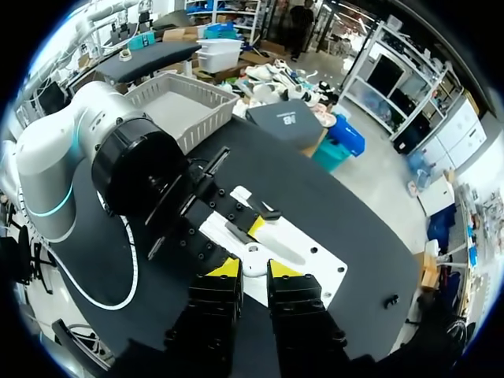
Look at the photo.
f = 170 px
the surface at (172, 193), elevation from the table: 0.177 meters
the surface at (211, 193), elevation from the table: 0.172 meters
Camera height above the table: 0.308 meters
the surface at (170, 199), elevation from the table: 0.174 meters
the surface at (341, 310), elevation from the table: 0.000 meters
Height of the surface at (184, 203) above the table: 0.167 meters
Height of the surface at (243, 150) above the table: 0.000 meters
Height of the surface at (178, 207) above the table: 0.167 meters
